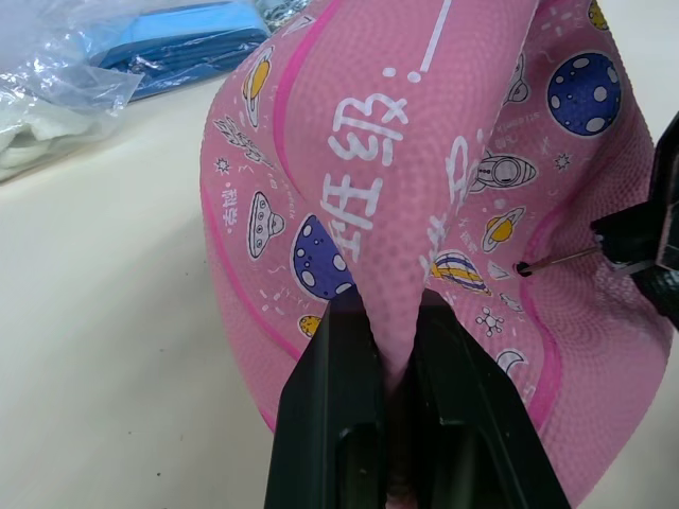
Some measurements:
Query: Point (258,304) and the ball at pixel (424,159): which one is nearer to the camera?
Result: The ball at pixel (424,159).
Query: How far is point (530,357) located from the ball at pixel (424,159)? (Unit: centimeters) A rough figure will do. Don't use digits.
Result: Seven centimetres.
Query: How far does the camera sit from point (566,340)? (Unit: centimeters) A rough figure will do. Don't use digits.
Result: Twelve centimetres.
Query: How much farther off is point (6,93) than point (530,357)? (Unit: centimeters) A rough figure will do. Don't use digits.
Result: Sixteen centimetres.
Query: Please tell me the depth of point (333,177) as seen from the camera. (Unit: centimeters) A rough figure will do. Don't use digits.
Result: Eight centimetres.
